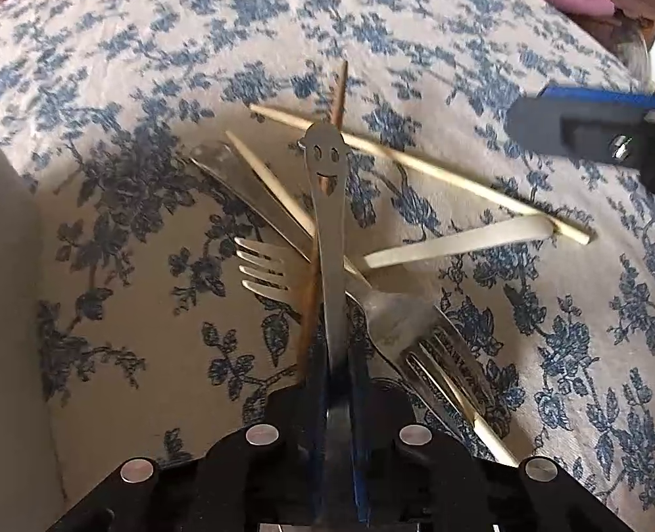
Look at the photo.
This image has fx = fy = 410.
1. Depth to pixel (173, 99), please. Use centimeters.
21.2
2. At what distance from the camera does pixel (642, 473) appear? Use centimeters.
12.2
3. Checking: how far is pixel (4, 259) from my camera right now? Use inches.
4.7
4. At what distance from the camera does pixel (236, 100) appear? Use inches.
8.4
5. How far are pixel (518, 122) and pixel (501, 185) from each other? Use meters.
0.093
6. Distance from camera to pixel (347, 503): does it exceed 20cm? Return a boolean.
False
